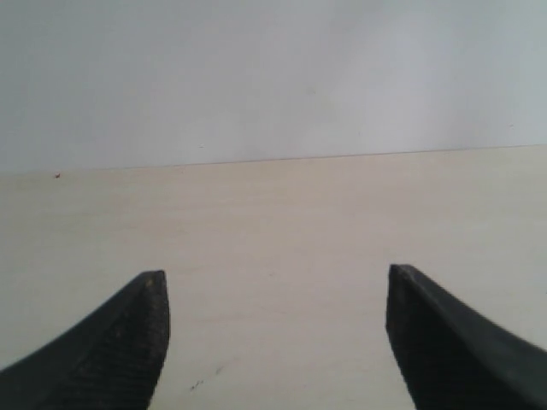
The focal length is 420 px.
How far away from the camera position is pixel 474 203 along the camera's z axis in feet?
2.002

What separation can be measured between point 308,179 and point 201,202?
17.1cm

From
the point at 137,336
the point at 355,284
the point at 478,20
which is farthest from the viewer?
the point at 478,20

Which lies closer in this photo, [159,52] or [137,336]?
[137,336]

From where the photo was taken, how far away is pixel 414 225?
0.582 metres

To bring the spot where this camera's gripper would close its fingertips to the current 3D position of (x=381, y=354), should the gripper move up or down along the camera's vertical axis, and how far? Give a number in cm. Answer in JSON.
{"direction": "down", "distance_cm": 14.6}

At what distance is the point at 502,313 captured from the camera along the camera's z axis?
1.570 feet

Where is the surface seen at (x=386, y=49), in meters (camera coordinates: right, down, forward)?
(0.160, -0.191, 0.591)

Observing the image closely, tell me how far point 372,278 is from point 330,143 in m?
0.253

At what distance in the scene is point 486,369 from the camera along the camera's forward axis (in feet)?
0.226

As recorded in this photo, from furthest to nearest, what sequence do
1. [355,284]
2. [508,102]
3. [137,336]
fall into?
[508,102], [355,284], [137,336]

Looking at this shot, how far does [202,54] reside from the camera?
58.2cm

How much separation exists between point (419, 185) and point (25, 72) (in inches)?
23.17

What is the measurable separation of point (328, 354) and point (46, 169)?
534mm

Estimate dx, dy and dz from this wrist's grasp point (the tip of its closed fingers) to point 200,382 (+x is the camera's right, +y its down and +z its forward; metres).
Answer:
(-0.075, 0.168, 0.312)

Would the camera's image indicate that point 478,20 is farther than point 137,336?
Yes

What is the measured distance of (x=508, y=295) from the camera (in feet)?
1.625

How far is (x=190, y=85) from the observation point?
61.1 centimetres

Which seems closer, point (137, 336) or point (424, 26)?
point (137, 336)

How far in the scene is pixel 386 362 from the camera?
44.1 centimetres

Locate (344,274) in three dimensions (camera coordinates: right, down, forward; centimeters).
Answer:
(9.0, 11.0, 52.3)

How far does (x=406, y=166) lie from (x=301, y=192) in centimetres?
18.1

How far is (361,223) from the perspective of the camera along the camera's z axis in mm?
587

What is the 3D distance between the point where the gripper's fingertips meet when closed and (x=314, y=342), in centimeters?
36.9

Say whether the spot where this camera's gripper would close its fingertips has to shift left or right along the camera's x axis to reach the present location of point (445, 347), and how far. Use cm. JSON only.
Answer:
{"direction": "right", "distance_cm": 3.3}

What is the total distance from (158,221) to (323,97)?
304mm

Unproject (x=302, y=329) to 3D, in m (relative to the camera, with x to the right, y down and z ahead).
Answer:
(0.033, 0.160, 0.470)
